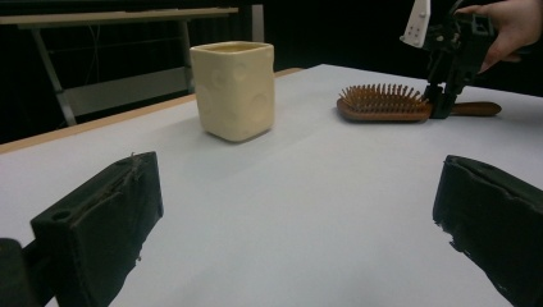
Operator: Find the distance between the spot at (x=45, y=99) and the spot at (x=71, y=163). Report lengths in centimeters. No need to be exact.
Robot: 152 centimeters.
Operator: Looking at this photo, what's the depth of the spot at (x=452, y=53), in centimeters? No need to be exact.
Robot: 37 centimeters.
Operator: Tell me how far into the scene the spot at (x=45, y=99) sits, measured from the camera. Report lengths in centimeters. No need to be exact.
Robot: 145 centimeters.
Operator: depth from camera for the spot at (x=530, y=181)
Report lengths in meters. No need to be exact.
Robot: 0.27 meters.
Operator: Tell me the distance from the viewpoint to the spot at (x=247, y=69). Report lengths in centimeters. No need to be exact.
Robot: 31 centimeters.
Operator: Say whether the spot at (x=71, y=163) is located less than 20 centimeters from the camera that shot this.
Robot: No.
